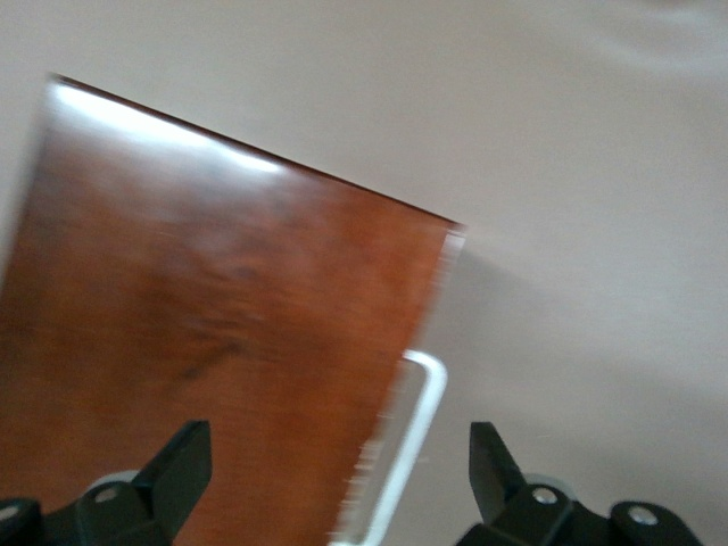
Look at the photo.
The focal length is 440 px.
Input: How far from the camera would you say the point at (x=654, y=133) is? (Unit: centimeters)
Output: 44.6 cm.
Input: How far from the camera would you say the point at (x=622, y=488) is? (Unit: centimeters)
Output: 47.6 cm.
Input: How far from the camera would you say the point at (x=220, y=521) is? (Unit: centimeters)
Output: 27.7 cm.
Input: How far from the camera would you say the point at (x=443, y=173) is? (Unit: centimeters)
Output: 46.0 cm.
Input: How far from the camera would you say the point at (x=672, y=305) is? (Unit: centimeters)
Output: 45.9 cm.
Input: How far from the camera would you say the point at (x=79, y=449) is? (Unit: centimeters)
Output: 27.8 cm.
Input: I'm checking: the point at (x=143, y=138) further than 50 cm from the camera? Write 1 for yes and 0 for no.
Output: 0
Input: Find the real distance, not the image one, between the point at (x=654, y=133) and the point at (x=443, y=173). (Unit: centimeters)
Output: 21.8 cm.
